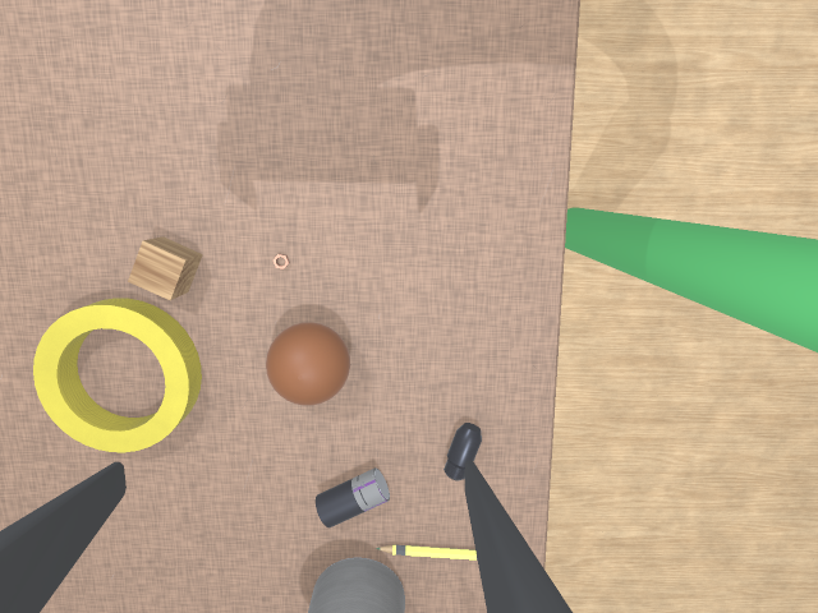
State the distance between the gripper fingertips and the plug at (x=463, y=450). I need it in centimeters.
About 25.9cm

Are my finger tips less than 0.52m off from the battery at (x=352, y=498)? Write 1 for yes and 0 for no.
1

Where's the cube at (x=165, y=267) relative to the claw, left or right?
Left

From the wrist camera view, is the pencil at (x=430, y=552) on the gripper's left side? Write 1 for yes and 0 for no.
0

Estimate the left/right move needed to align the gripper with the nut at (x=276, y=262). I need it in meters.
Left 0.055m

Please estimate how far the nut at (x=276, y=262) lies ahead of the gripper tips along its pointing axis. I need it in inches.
About 9.7in

